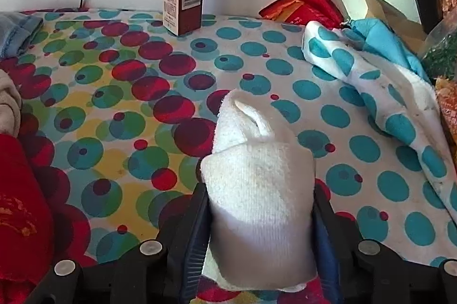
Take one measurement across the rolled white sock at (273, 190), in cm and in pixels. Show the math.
Real span ≈ 3.7 cm
Opposite edges: (208, 191), (313, 190)
Span in pixels = sqrt((313 - 208)^2 + (191 - 190)^2) = 105 px
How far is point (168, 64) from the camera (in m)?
0.230
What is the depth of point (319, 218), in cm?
9.3
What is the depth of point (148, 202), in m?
0.144
